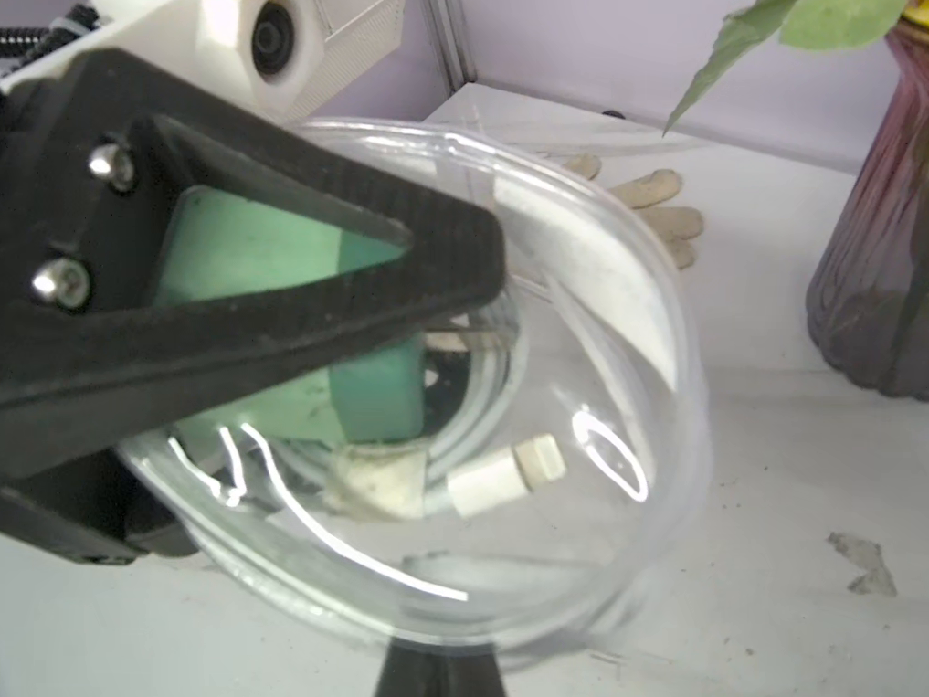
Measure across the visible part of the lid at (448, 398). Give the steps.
True size: about 7.8 cm
Opposite edges: (324, 626), (572, 175)
Size in the image = sqrt((572 - 324)^2 + (626 - 175)^2) = 515 px
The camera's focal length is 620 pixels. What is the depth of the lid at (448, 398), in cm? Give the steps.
Distance = focal length * true size / size in the image = 620 * 7.8 / 515 = 9.4 cm
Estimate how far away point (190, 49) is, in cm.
15.5
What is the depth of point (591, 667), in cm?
31.5
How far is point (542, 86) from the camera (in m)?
0.71
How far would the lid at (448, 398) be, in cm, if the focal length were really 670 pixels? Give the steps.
Distance = focal length * true size / size in the image = 670 * 7.8 / 515 = 10.1 cm
